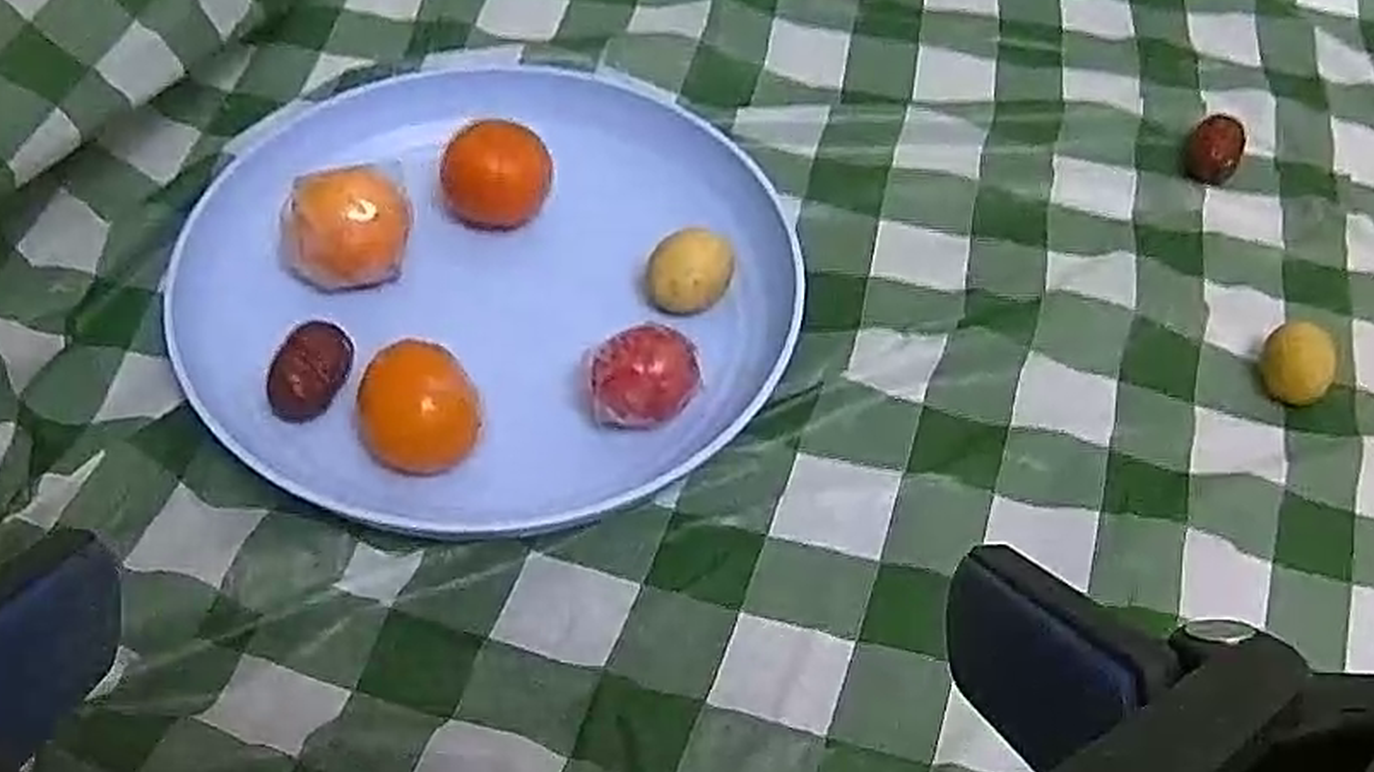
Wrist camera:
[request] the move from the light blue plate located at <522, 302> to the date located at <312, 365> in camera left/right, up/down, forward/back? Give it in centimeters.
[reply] 6.3 cm to the left, then 1.8 cm down, then 3.3 cm back
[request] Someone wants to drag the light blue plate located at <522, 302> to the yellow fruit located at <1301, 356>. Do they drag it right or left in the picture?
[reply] right
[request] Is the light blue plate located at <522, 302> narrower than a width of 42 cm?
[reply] yes
